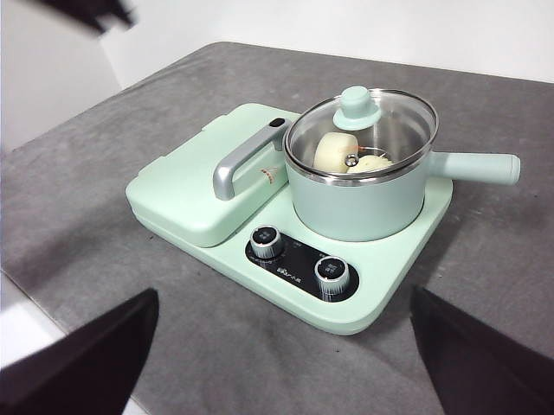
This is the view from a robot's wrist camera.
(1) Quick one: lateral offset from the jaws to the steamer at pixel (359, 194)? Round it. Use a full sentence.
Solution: Centering the tool tip on the steamer at pixel (359, 194) calls for a sideways translation of 3 inches to the right.
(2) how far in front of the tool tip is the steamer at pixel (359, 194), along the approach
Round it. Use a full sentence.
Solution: Along the tool axis, the steamer at pixel (359, 194) sits beyond the tool tip by 10 inches.
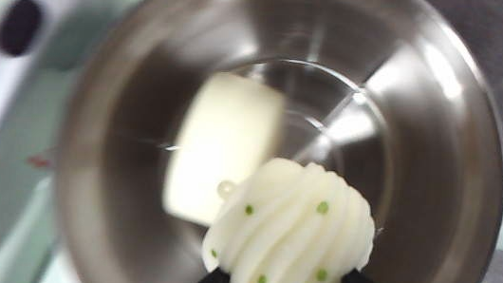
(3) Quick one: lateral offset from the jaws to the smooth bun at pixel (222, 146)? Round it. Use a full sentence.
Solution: Centering the tool tip on the smooth bun at pixel (222, 146) calls for a sideways translation of 1 inch to the left.
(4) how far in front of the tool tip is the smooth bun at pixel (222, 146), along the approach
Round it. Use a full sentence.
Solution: Along the tool axis, the smooth bun at pixel (222, 146) sits beyond the tool tip by 2 inches.
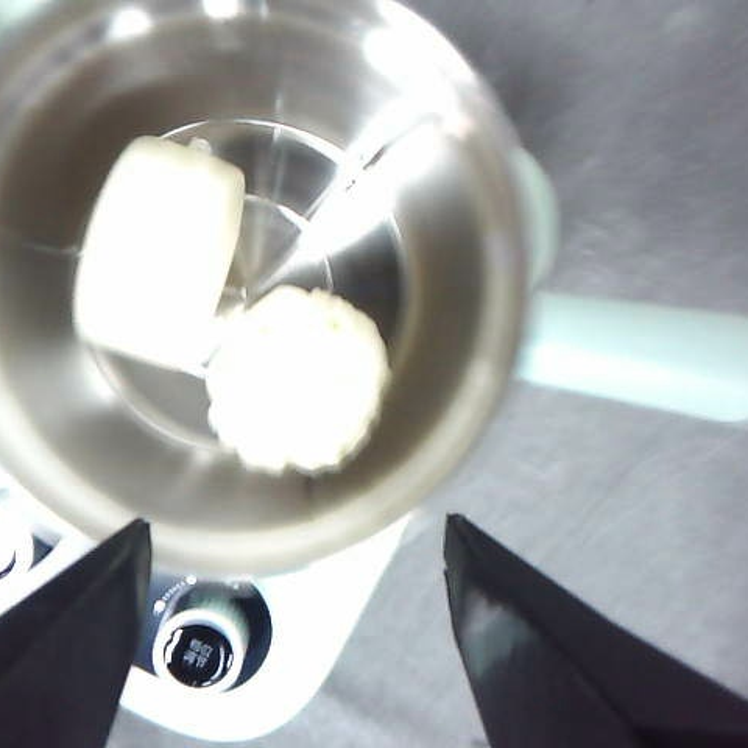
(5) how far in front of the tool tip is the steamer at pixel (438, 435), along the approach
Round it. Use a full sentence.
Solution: Along the tool axis, the steamer at pixel (438, 435) sits beyond the tool tip by 2 inches.
